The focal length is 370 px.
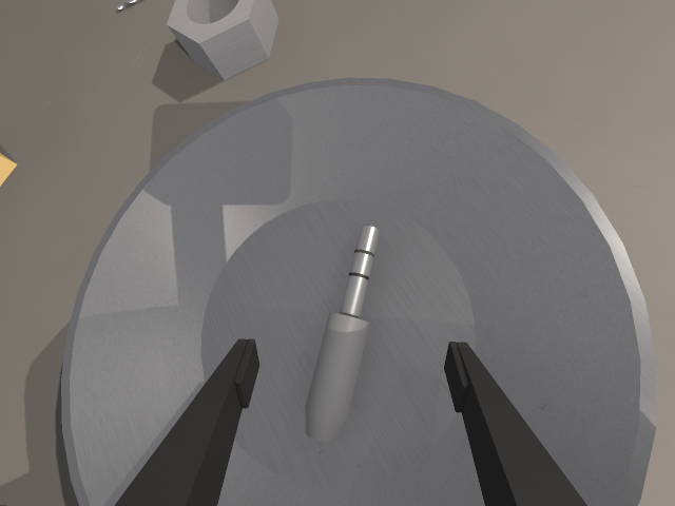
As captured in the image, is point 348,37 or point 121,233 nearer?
point 121,233

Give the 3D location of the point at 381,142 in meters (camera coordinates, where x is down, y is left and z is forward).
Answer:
(-0.037, -0.015, 0.123)

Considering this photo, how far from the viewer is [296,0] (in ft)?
0.563

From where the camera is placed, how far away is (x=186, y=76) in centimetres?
17.3

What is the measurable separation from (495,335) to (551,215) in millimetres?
36

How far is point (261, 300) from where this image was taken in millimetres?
127

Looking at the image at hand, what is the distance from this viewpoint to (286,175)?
13.3cm

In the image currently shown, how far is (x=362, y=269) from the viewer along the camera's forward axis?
0.112 m

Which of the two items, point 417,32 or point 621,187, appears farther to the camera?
point 417,32

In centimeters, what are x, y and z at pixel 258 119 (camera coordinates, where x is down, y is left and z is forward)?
(-4.6, 2.7, 12.9)

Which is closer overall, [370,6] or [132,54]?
[370,6]

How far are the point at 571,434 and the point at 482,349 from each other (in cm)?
2.8

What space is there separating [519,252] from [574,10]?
103mm

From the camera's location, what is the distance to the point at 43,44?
0.673 ft

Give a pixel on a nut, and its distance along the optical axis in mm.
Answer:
[227, 36], 149 mm

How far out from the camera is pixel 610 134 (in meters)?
0.121

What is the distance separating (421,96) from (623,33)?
0.082 meters

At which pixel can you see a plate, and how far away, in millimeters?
(436,279), 116 millimeters

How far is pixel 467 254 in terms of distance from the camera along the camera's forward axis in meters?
0.114
